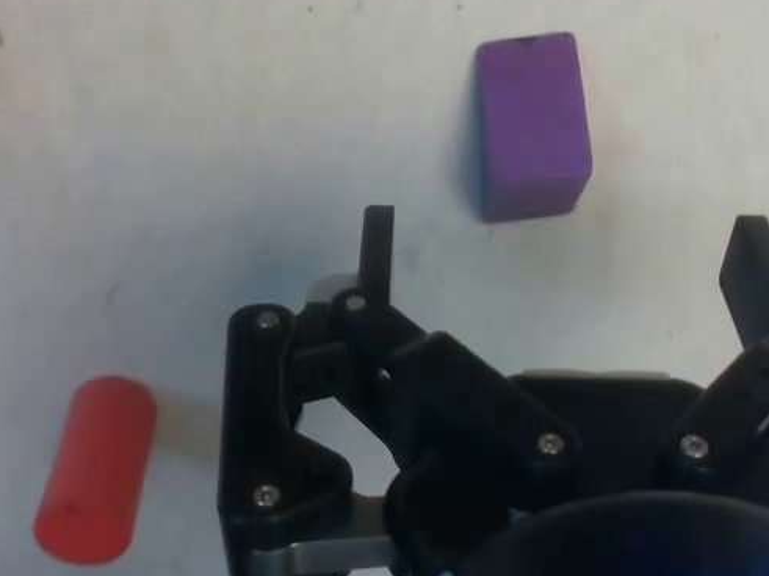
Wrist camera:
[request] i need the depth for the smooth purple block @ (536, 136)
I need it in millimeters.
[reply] About 272 mm
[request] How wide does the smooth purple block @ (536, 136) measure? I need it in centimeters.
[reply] About 2.9 cm
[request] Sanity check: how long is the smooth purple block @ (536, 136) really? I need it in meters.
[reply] About 0.054 m
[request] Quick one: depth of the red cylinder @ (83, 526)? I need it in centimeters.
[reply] About 28.9 cm
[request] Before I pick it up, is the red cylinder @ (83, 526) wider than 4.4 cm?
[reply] No
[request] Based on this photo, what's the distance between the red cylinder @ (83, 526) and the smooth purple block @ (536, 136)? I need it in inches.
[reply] About 7.0 in
